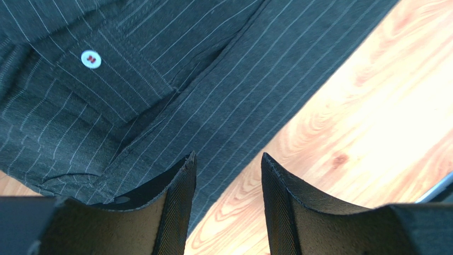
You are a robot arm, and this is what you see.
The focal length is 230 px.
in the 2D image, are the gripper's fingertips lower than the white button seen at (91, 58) Yes.
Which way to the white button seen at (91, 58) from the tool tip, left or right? Left, judging by the image.
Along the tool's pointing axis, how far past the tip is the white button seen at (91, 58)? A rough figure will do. Approx. 5 centimetres.
